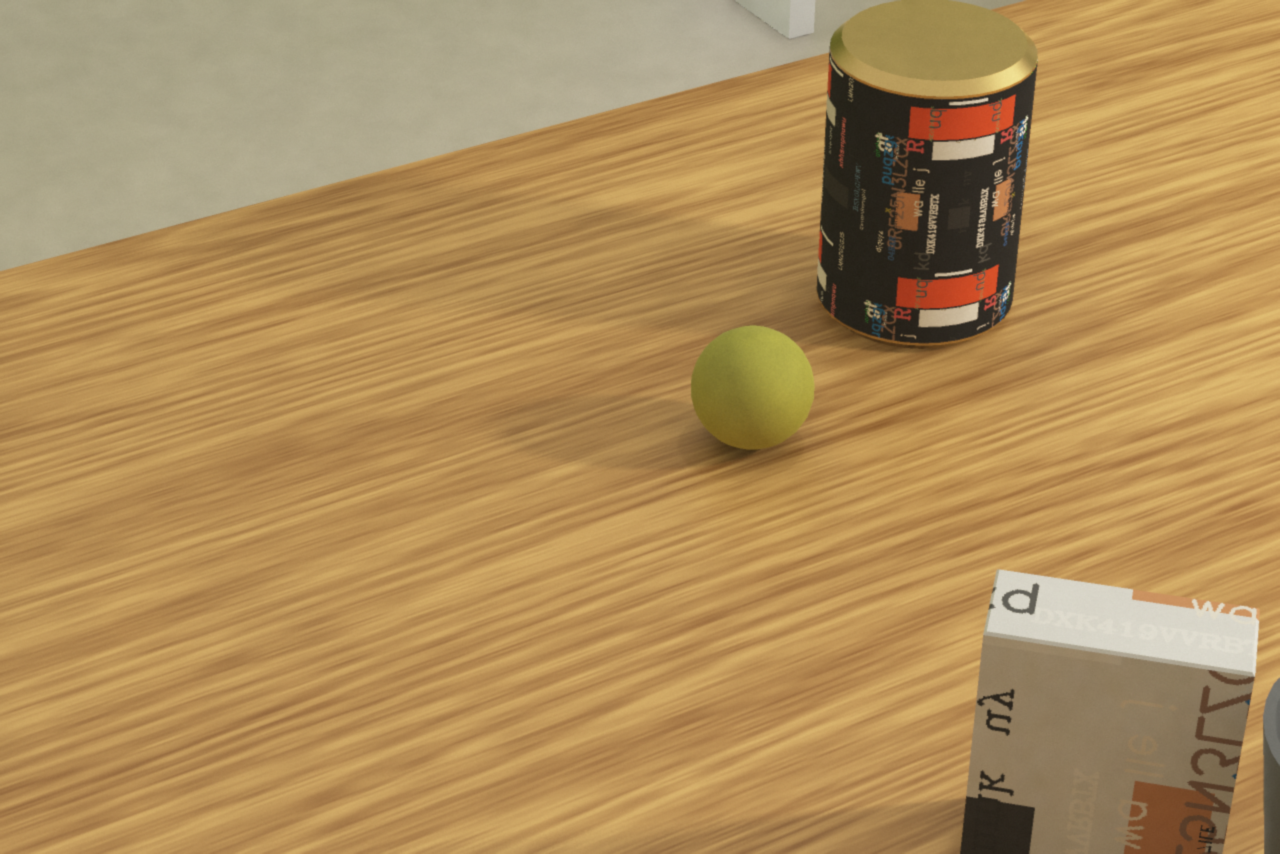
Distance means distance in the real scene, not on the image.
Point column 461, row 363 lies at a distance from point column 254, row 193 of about 1708 millimetres.
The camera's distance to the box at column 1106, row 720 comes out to 695 millimetres.
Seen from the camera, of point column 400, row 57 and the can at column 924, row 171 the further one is point column 400, row 57.
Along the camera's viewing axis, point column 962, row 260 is 935 millimetres out.
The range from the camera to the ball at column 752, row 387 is 877 millimetres.
